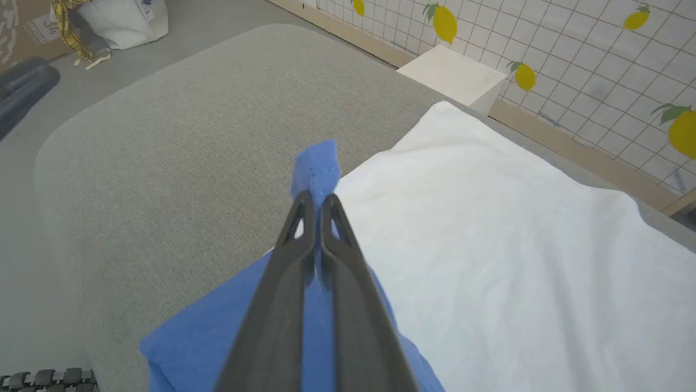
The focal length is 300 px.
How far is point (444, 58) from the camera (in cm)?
87.2
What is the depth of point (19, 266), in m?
0.836
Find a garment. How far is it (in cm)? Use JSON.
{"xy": [184, 348], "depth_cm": 23.8}
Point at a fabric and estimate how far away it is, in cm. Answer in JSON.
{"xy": [157, 229], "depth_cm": 32.5}
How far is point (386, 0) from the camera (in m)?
0.979
